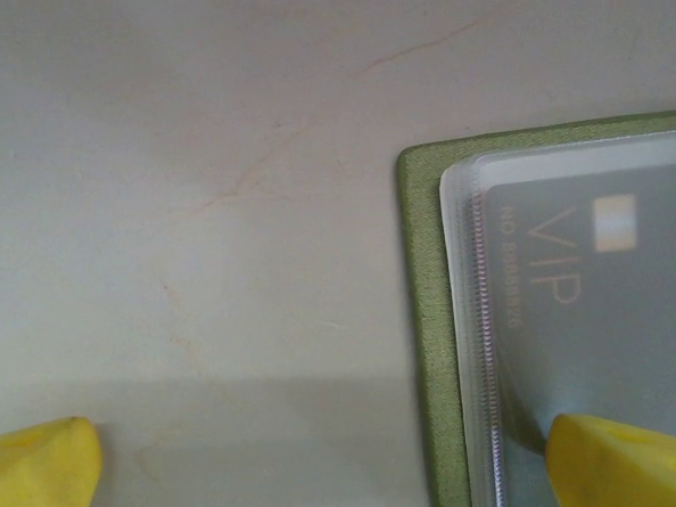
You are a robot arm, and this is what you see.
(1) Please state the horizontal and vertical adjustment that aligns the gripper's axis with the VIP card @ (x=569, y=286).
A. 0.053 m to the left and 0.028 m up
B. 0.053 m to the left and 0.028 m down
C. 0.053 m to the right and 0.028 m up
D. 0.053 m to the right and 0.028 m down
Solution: C
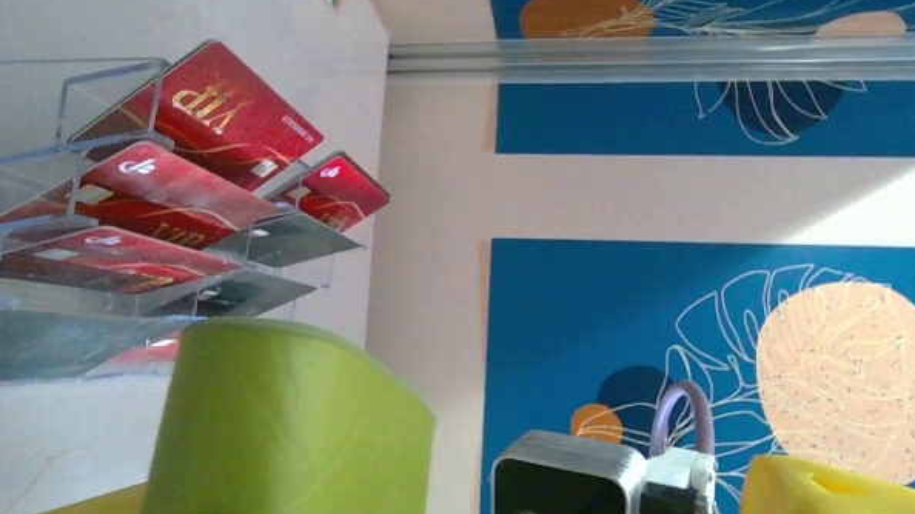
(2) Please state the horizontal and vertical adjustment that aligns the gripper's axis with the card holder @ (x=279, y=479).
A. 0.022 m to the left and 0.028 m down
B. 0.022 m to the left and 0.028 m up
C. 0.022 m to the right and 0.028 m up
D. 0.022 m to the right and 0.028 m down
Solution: B
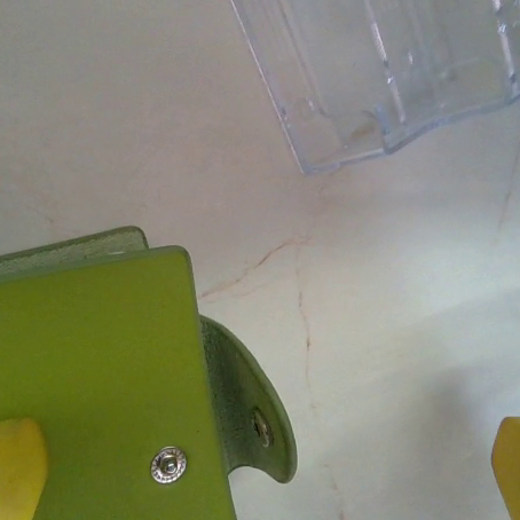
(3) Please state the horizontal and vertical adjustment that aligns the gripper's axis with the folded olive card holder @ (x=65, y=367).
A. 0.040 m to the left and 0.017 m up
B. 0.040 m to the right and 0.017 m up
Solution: A
